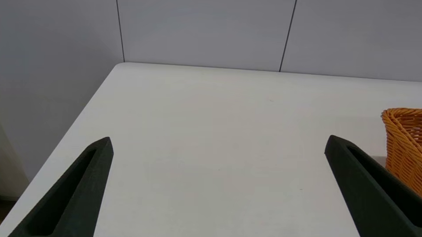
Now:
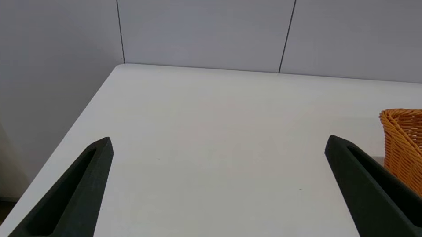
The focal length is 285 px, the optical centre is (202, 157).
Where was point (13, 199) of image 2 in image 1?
[13, 198]
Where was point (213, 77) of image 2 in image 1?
[214, 76]
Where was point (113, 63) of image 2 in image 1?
[113, 61]
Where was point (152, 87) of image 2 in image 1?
[152, 86]
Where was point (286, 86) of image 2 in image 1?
[287, 85]
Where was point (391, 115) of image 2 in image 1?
[393, 115]
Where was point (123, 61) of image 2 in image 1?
[123, 60]
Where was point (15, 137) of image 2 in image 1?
[14, 136]
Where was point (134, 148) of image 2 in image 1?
[134, 148]
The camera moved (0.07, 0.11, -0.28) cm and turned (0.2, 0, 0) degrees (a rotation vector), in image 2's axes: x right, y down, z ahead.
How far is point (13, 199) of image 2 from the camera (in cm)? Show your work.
Match in image 1: (13, 198)
Lens distortion: small
Without the rotation = (13, 198) rotated by (-0.2, 0, 0) degrees = (13, 199)
Parallax in x = 13 - 13 = 0 px, too small to triangulate
Depth ≈ 112.1 cm
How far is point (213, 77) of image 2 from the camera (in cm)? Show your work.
Match in image 1: (214, 76)
Lens distortion: small
Without the rotation = (214, 76) rotated by (-0.2, 0, 0) degrees = (214, 77)
Parallax in x = 214 - 213 = 1 px, too small to triangulate
Depth ≈ 67.2 cm
